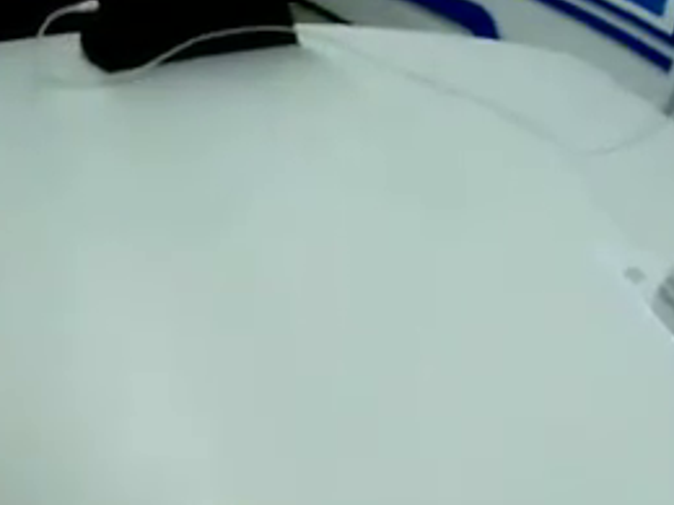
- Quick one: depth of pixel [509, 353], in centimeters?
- The camera sees pixel [509, 353] at a depth of 25.7 cm.
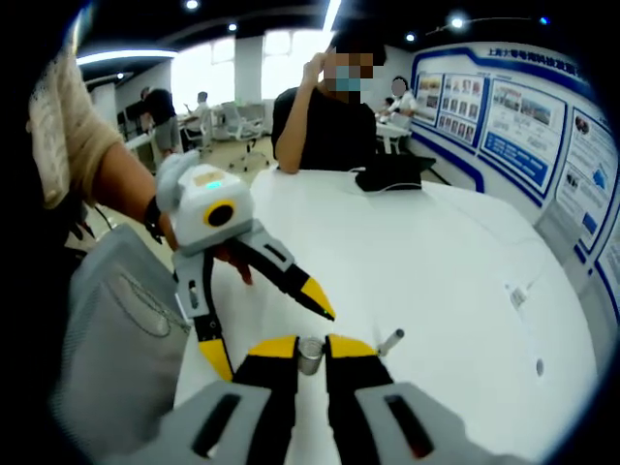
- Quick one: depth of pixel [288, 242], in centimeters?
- The camera sees pixel [288, 242] at a depth of 36.2 cm.
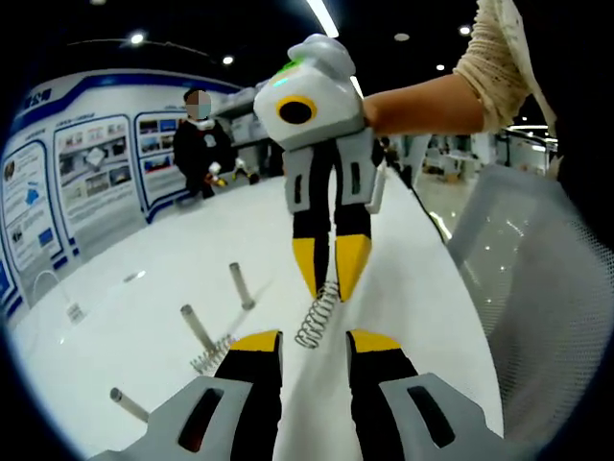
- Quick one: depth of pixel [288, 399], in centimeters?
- The camera sees pixel [288, 399] at a depth of 11.6 cm.
